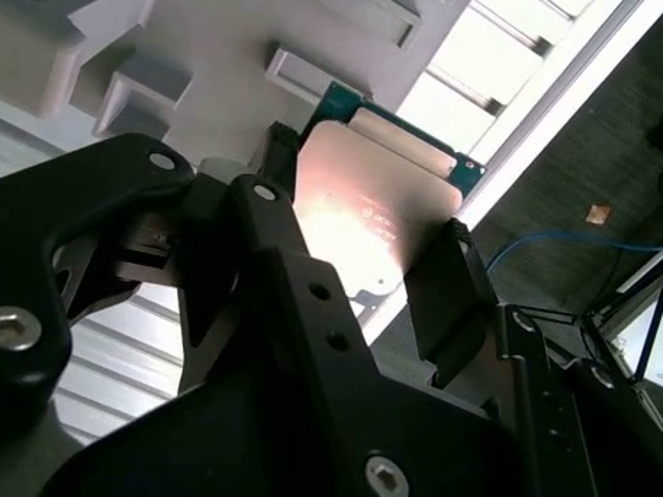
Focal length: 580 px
**Question:** What's the depth of the surface at column 508, row 144 in this frame? Measure in millimetres. Number only.
**Answer:** 343

**Question:** If I'm looking through this camera, how far away is the surface at column 611, row 110? Measure in millimetres. Number only.
**Answer:** 1201

**Question:** Tell me how much more distant the surface at column 232, row 147 is than the surface at column 61, row 5. Measure in millimetres. Number only.
**Answer:** 149

**Question:** From the surface at column 591, row 138, how far is the surface at column 67, row 49? Measure in millimetres. Number only.
**Answer:** 1250

